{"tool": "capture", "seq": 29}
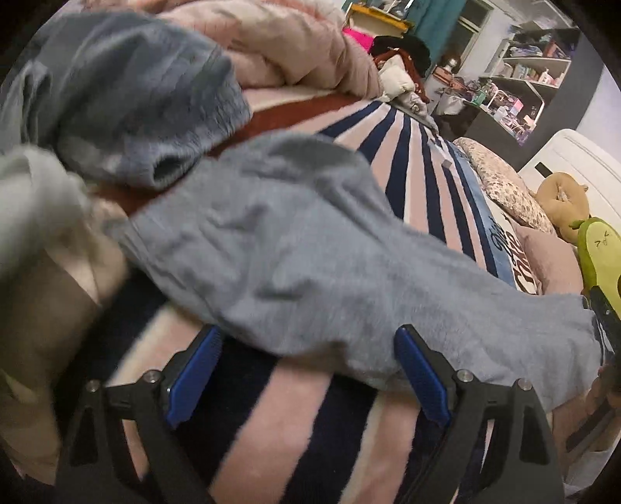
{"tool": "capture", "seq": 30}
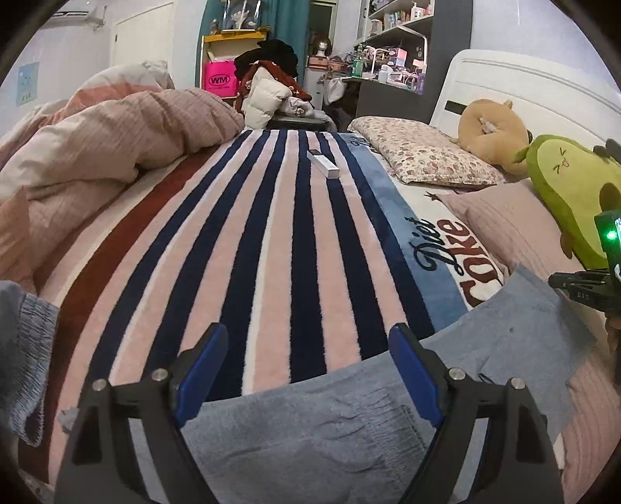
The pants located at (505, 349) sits 200 mm from the camera.
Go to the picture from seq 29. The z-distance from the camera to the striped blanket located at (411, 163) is 434 mm.
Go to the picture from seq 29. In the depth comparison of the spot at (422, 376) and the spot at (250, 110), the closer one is the spot at (422, 376).
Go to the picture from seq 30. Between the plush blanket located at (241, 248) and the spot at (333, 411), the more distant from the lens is the plush blanket located at (241, 248).
